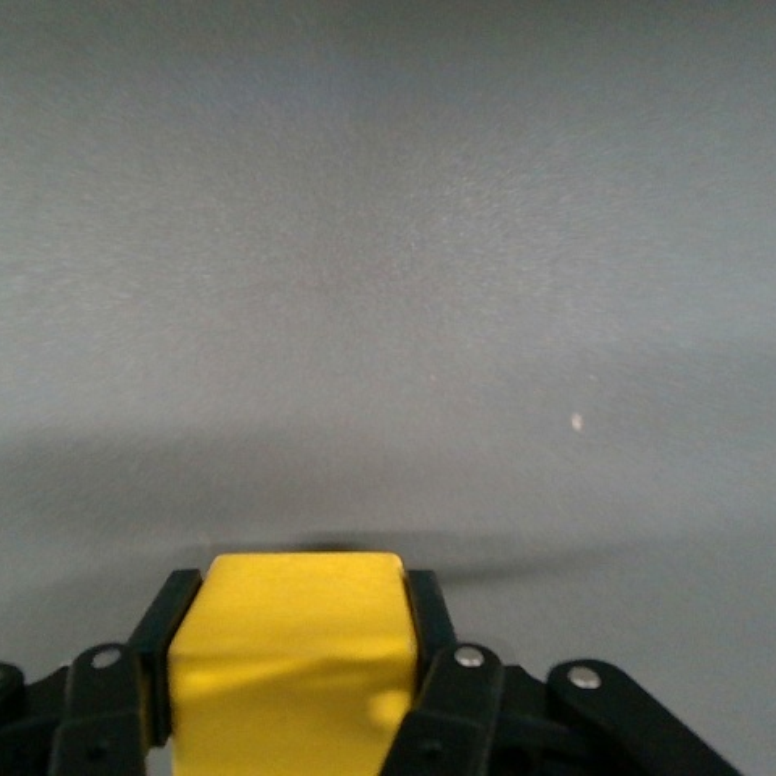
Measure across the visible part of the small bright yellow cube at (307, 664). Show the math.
True span ≈ 4.8 cm
Opposite edges: (168, 664), (414, 664)
Span in the image = 414 - 168 = 246 px
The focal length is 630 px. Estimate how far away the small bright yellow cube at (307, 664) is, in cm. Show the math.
Depth = focal length × true span / span in the image = 630 × 4.8 / 246 = 12.3 cm
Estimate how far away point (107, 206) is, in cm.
18.5
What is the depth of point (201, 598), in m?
0.14
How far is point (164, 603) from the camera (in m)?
0.14
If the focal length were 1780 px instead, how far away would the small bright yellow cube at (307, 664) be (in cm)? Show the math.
Depth = focal length × true span / span in the image = 1780 × 4.8 / 246 = 34.7 cm
